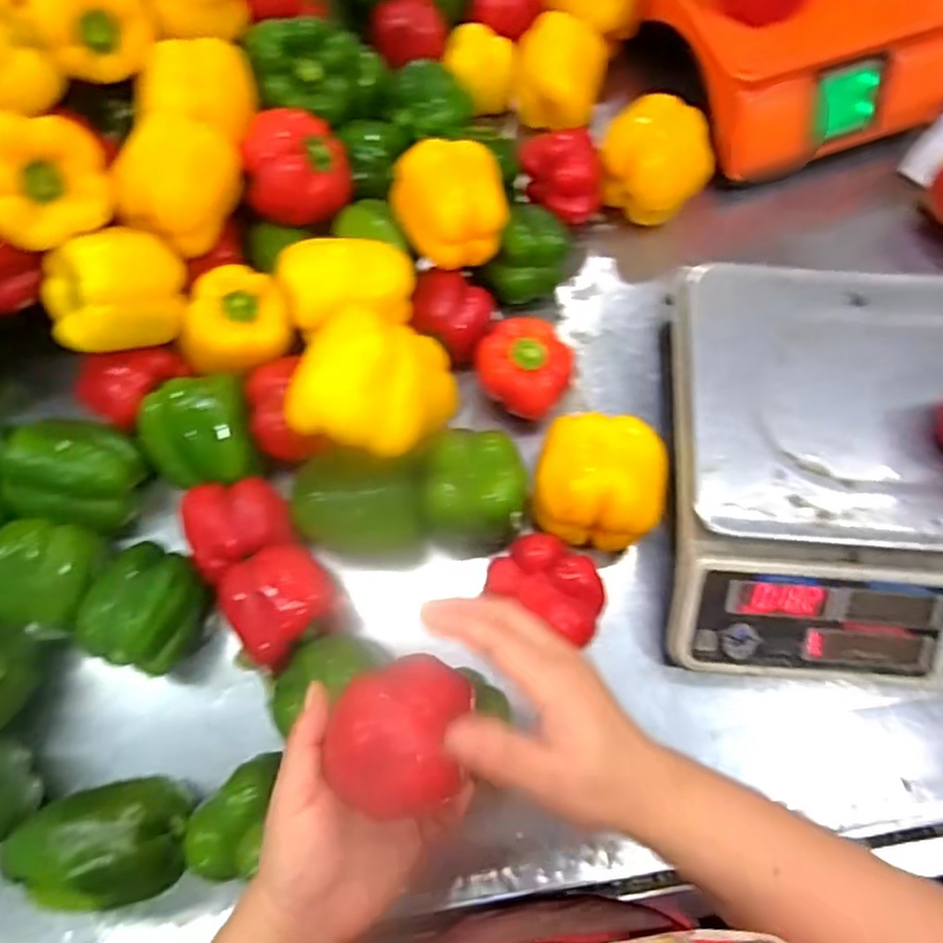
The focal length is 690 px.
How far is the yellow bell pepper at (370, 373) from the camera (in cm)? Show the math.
Opposite edges: (301, 357), (452, 416)
Real span ≈ 11.7 cm
Apparent span = √((452 - 301)² + (416 - 357)²) = 162 px
Depth = focal length · real span / apparent span = 690 · 11.7 / 162 = 49.8 cm
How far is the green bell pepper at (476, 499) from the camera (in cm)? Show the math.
Opposite edges: (475, 430), (475, 554)
Real span ≈ 9.9 cm
Apparent span = 554 - 430 = 124 px
Depth = focal length · real span / apparent span = 690 · 9.9 / 124 = 55.1 cm
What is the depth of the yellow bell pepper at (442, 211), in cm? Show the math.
Opposite edges: (448, 138), (448, 269)
Real span ≈ 11.0 cm
Apparent span = 269 - 138 = 131 px
Depth = focal length · real span / apparent span = 690 · 11.0 / 131 = 57.9 cm
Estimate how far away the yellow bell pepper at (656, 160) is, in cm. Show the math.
Opposite edges: (654, 93), (654, 227)
Real span ≈ 12.5 cm
Apparent span = 227 - 93 = 134 px
Depth = focal length · real span / apparent span = 690 · 12.5 / 134 = 64.4 cm
